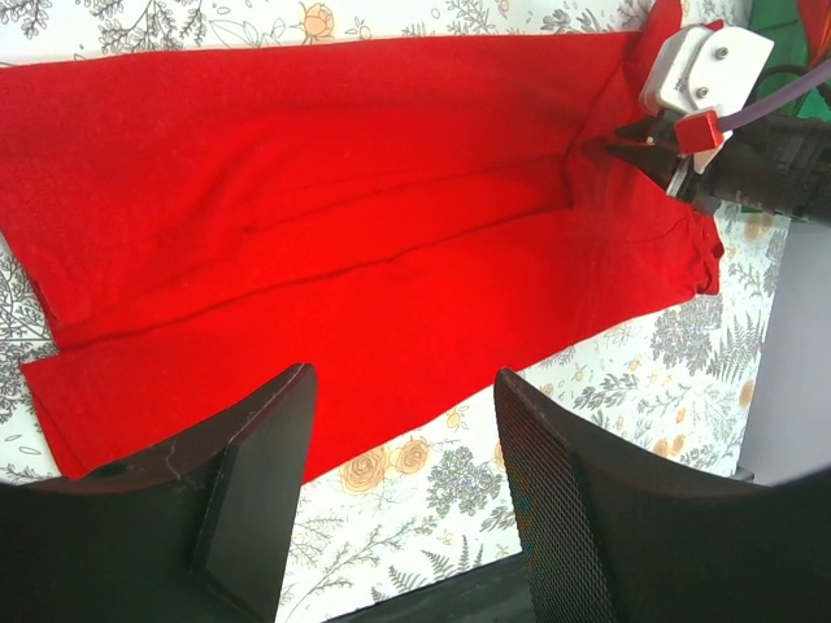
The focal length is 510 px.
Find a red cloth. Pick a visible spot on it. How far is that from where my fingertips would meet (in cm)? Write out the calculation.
Where the fingertips would meet: pixel (400, 378), depth ≈ 14.9 cm
Red cloth: pixel (403, 214), depth ≈ 32.9 cm
Ahead = object depth − fingertip depth = 32.9 − 14.9 = 18.0 cm
Right of the fingertips ≈ 0.0 cm
Down from the fingertips ≈ -8.3 cm
Total distance = √(ahead² + right² + down²) = √(18.0² + 0.0² + (-8.3)²) = 19.8 cm
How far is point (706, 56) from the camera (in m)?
0.251
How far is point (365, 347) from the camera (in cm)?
33.0
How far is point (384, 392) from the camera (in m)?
0.345
